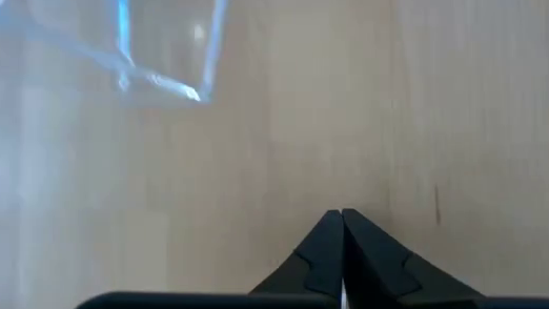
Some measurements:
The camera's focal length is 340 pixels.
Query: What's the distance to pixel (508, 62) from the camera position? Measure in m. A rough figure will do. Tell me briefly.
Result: Looks like 0.12 meters.
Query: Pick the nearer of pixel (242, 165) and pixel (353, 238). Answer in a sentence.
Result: The nearer one is pixel (353, 238).
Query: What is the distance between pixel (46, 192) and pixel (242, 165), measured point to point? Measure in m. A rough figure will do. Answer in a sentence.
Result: That's roughly 0.11 meters.
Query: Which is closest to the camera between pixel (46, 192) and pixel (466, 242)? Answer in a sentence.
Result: Pixel (466, 242) is closest.
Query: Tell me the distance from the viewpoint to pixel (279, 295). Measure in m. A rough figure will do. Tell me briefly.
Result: 0.04 meters.
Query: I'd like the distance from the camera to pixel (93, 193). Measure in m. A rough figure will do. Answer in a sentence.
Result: It's roughly 0.17 meters from the lens.
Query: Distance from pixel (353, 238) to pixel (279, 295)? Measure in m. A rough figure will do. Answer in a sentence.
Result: They're about 0.05 meters apart.
